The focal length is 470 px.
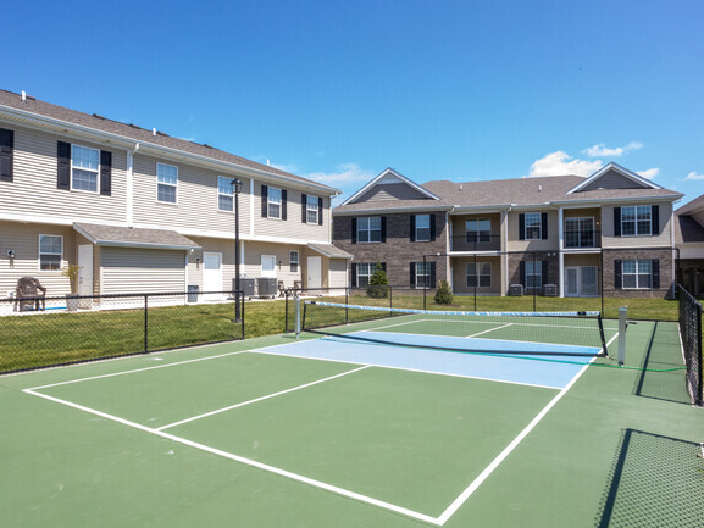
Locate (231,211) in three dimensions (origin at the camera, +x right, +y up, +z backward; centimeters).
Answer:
(-606, 263, -2351)

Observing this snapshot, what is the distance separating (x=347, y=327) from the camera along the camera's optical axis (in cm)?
1642

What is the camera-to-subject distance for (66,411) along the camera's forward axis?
642 centimetres

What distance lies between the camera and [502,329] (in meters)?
15.8

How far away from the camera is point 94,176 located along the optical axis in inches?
712

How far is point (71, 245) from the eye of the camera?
1774cm

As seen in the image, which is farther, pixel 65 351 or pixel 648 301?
pixel 648 301

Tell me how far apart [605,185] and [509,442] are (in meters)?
30.1

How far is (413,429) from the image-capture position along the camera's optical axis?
220 inches

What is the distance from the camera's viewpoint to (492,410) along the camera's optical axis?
20.9 feet

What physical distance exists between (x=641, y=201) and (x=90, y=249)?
29713mm

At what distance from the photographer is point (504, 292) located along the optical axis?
103 feet

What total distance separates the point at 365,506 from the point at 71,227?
17827mm

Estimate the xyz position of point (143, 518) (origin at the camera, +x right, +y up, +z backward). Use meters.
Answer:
(-1.59, -1.95, -3.57)

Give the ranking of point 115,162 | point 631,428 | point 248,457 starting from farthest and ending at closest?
point 115,162, point 631,428, point 248,457

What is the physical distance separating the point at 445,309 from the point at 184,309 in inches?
495

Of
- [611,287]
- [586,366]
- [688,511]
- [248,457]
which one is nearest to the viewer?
[688,511]

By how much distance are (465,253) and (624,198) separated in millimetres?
10014

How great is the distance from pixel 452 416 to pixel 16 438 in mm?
5205

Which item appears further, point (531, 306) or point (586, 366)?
point (531, 306)

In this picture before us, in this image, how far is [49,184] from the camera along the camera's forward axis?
54.6 feet

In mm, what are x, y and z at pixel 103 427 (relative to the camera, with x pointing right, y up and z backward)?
(-3053, -2007, -5742)

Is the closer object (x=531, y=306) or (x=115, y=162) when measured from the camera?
(x=115, y=162)
